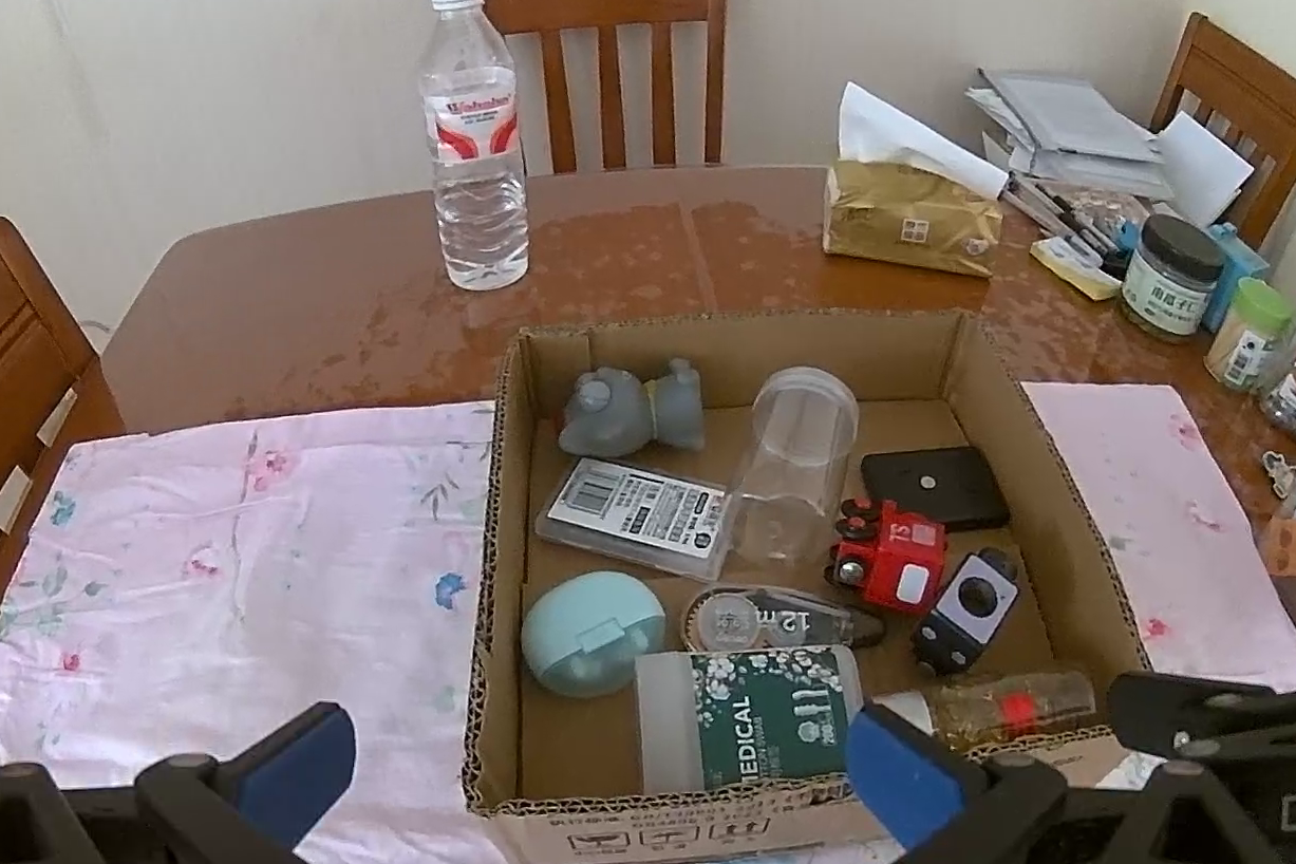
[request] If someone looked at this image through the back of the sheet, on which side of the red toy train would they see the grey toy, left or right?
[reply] right
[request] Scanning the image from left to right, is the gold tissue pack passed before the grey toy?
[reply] no
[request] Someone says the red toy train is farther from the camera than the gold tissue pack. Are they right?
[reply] no
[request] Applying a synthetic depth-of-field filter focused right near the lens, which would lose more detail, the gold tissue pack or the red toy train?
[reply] the gold tissue pack
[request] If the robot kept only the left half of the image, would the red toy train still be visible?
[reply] no
